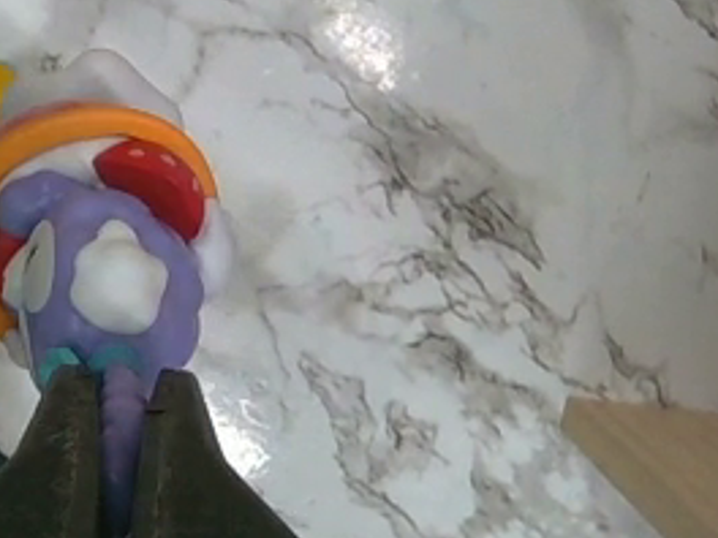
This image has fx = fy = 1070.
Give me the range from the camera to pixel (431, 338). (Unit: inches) Around 17.2 inches.
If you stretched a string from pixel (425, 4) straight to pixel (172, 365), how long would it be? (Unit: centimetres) I get 27.6 centimetres.
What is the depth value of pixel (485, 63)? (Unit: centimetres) It's roughly 41.6 centimetres from the lens.
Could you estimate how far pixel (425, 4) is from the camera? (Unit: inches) Depth: 16.0 inches.
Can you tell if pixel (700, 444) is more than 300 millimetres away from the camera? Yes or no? Yes.
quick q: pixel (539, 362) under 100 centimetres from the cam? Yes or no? Yes.
